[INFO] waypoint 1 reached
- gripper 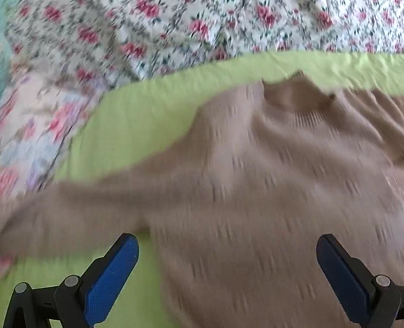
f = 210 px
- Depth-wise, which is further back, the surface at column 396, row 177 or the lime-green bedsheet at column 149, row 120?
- the lime-green bedsheet at column 149, row 120
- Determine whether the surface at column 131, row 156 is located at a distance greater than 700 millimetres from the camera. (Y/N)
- N
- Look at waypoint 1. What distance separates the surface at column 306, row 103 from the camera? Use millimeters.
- approximately 314 millimetres
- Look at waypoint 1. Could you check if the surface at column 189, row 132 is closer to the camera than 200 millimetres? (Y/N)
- N
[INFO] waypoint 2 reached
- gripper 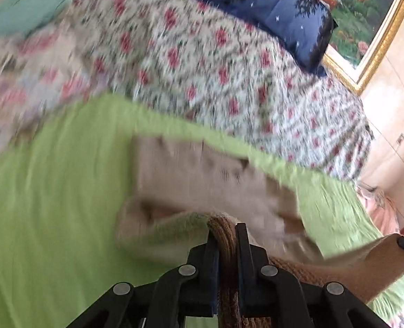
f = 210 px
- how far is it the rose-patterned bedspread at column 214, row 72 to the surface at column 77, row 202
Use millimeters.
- approximately 462 millimetres
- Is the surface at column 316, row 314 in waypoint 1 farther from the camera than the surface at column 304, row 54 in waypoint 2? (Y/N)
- N
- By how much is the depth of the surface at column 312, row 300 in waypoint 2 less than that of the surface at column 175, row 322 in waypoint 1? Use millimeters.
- 116 millimetres
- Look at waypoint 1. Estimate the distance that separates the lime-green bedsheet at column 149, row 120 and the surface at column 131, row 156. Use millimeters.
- approximately 74 millimetres
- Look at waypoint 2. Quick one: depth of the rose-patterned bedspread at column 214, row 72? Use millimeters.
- approximately 555 millimetres
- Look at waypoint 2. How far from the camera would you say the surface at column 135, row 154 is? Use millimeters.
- approximately 438 millimetres
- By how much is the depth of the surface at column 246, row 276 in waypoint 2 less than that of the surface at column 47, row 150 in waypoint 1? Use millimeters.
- 254 millimetres
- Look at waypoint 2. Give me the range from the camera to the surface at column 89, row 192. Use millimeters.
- approximately 330 millimetres
